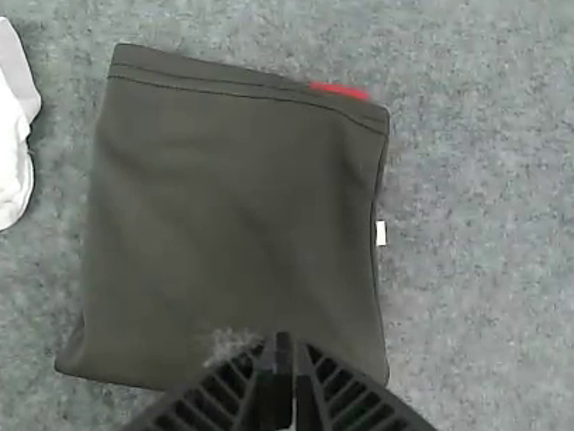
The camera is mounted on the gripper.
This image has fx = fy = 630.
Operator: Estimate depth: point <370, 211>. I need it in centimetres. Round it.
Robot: It's roughly 33 centimetres from the lens.
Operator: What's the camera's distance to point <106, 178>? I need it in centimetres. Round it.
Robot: It's 32 centimetres away.
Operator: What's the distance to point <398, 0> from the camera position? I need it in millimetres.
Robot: I'd estimate 433 millimetres.
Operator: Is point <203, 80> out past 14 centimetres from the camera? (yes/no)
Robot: Yes
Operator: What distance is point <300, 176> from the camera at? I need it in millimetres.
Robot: Roughly 328 millimetres from the viewpoint.
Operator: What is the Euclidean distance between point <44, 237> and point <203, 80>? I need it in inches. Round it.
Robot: About 4 inches.
